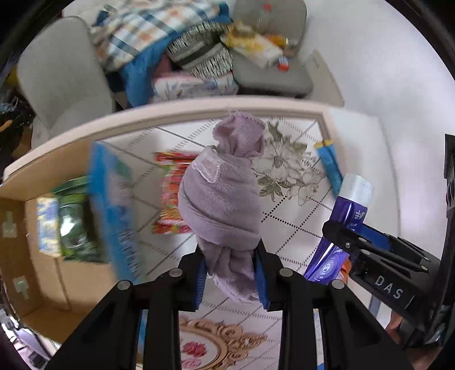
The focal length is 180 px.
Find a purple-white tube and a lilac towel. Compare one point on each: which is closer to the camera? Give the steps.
Purple-white tube: pixel (354, 198), depth: about 13.9 cm
Lilac towel: pixel (218, 198), depth: about 9.7 cm
Compare the depths: 9.7 < 13.9
Closer to the camera: lilac towel
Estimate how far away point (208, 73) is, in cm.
65.1
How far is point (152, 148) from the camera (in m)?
0.240
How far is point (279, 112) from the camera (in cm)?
28.8
